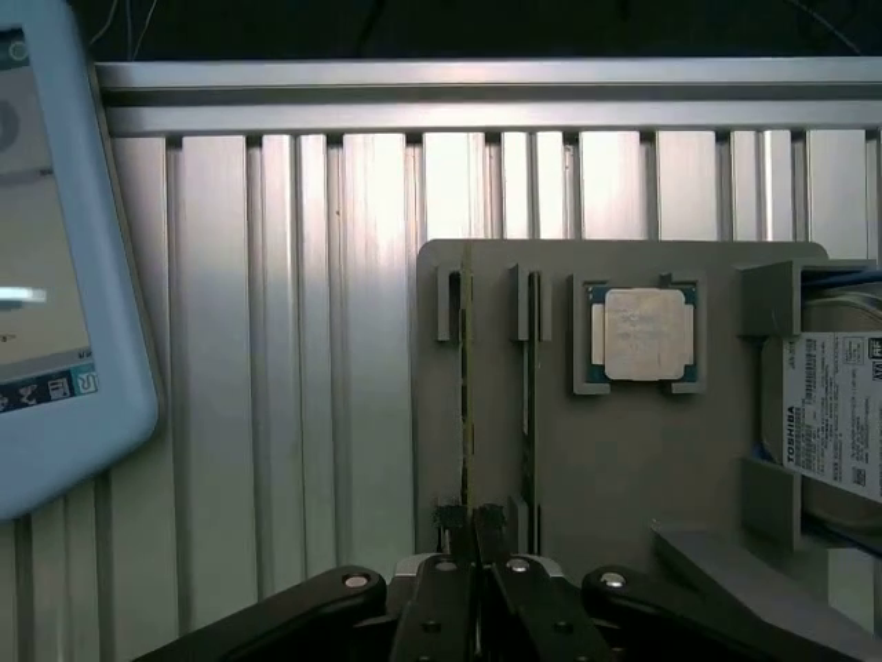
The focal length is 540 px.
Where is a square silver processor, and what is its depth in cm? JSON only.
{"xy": [641, 327], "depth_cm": 25.3}
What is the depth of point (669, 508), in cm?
26.7
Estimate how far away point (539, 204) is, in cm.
27.4
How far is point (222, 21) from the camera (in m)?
1.10
